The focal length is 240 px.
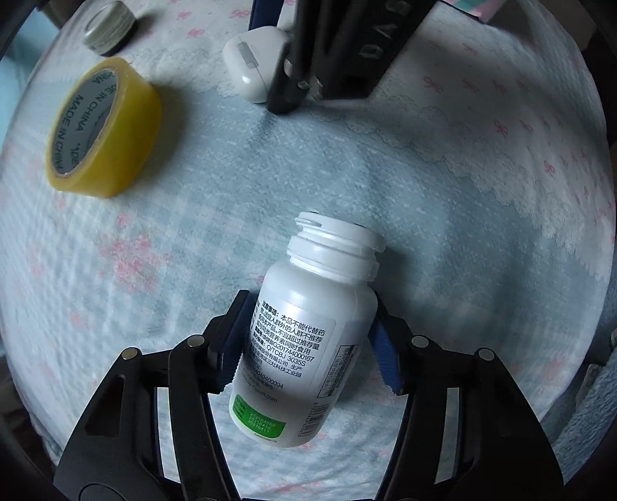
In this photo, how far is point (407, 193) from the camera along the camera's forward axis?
11.8cm

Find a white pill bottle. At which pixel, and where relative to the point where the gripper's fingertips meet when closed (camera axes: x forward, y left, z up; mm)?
(309,335), offset (-50, -1, 0)

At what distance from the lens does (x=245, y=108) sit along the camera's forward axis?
0.12 meters

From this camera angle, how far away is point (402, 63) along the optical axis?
116 mm

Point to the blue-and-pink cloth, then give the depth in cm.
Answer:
(444, 174), 11.6 cm

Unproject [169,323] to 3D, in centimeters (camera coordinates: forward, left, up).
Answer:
(12.7, 8.9, -5.5)

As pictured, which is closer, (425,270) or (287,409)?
(287,409)

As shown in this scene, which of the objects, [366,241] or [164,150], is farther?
[164,150]

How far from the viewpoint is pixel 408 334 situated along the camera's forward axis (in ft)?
0.28

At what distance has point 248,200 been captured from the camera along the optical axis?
0.12m

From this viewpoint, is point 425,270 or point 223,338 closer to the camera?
point 223,338

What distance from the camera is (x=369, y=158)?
0.12 metres

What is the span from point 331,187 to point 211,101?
9.3 cm

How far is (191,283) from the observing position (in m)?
0.12

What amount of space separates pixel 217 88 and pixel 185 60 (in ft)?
0.17

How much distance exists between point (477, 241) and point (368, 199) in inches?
2.89

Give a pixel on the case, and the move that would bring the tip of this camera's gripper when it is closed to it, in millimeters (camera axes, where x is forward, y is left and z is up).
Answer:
(255, 58), offset (-27, 30, 137)

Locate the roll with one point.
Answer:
[104, 127]

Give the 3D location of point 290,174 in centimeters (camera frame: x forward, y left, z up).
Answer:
(12.1, 0.9, 3.3)

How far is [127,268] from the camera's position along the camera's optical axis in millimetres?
127

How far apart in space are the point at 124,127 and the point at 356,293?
15.2cm
